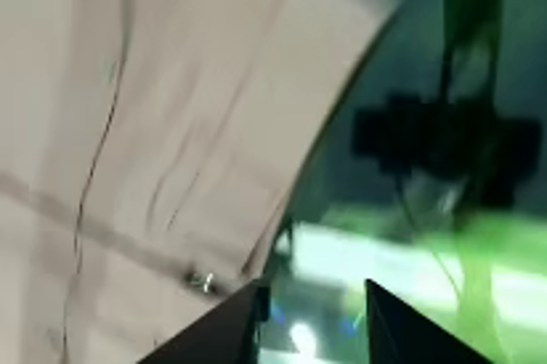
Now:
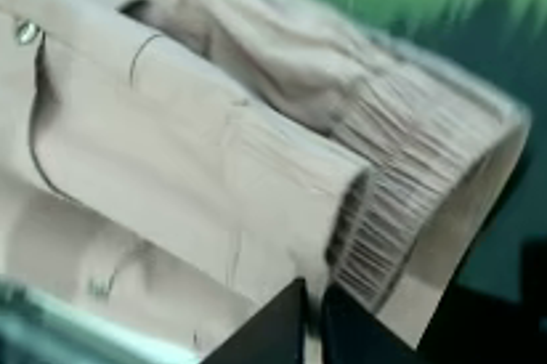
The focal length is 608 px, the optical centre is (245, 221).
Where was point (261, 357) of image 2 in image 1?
on the gripper
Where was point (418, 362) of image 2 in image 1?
on the gripper
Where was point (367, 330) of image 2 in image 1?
on the gripper
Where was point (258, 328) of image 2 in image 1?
on the gripper
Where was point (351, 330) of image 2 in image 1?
on the gripper
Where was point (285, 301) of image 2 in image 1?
on the gripper
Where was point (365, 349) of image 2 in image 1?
on the gripper
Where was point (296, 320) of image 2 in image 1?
on the gripper
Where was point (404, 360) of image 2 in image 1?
on the gripper
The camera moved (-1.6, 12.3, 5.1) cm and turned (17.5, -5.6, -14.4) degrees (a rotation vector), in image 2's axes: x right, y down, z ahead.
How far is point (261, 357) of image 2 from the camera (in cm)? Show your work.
Match in image 1: it moves with the camera, so can't triangulate
Estimated depth: about 11.7 cm
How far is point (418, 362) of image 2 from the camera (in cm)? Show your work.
Match in image 1: it moves with the camera, so can't triangulate
Estimated depth: about 11.6 cm
